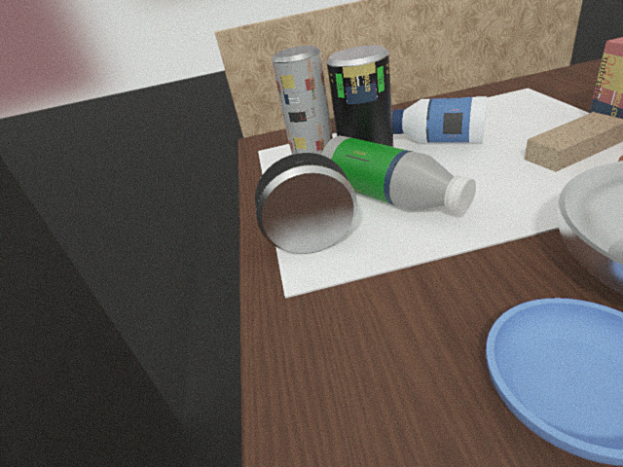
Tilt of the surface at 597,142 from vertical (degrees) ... 0 degrees
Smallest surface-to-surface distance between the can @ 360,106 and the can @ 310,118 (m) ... 0.005 metres
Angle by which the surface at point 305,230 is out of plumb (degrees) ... 0 degrees
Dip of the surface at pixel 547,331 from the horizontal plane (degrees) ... 40 degrees
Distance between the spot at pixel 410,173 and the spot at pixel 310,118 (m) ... 0.145 metres
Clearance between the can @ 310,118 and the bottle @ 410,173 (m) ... 0.031 metres
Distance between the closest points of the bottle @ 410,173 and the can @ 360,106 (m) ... 0.003 metres
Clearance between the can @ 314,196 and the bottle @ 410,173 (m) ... 0.031 metres
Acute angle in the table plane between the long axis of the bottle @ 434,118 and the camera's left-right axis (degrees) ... 21 degrees
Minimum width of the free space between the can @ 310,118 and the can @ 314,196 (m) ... 0.116 metres
